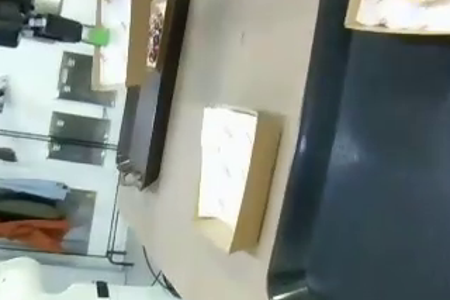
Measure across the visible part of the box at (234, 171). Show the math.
True span ≈ 14.8 cm
Opposite edges: (223, 250), (244, 109)
Span in the image = √((244 - 223)² + (250 - 109)²) = 143 px
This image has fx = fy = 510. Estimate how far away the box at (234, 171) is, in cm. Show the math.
Distance from the camera = focal length · true span / span in the image = 510 · 14.8 / 143 = 52.8 cm
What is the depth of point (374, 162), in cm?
33.7
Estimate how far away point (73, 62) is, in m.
4.23
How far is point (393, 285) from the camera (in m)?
0.30
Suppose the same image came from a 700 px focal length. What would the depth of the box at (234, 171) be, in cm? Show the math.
Distance from the camera = focal length · true span / span in the image = 700 · 14.8 / 143 = 72.4 cm
